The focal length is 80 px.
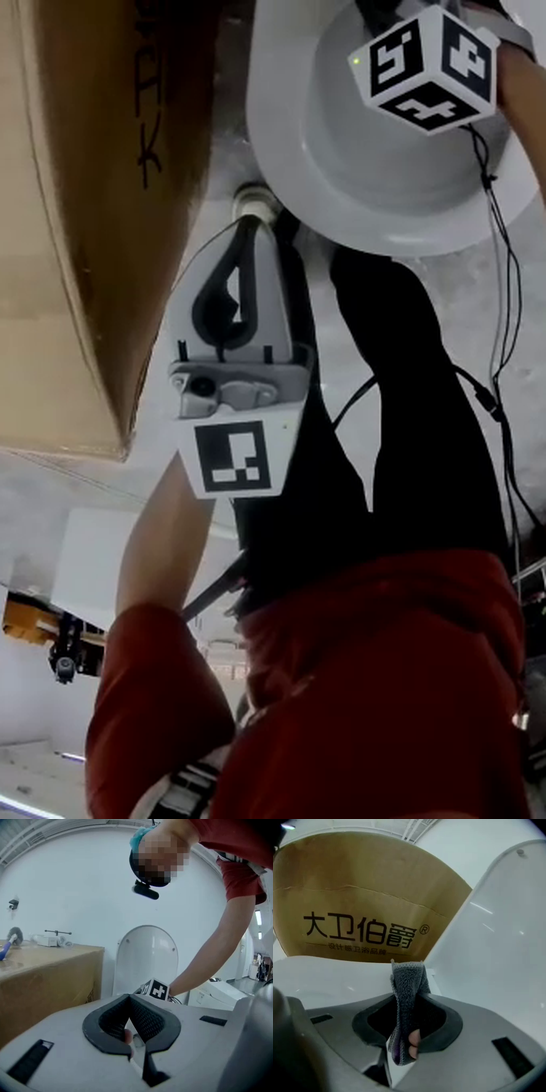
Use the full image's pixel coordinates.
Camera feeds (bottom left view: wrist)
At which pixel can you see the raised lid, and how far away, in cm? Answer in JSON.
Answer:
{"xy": [147, 958], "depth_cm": 42.5}

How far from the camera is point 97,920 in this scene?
546 mm

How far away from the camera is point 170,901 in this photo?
66.8 cm

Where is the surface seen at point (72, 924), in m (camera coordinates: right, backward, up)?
(-0.500, -0.499, 0.248)

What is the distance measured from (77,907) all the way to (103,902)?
0.714ft

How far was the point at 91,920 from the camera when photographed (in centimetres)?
53.3

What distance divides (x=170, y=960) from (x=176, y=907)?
0.58m

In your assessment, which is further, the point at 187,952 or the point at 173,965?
the point at 187,952

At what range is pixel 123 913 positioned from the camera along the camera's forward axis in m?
0.59

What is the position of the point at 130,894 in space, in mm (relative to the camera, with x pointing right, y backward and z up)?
(-40, -580, 508)

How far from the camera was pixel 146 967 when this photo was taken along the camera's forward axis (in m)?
0.43

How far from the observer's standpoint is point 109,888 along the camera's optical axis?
0.53 m

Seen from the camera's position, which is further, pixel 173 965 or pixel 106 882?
pixel 106 882

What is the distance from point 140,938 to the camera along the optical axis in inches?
16.18

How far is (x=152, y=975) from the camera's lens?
435 mm

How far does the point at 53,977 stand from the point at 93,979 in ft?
0.96

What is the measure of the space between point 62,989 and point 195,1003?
1001 millimetres
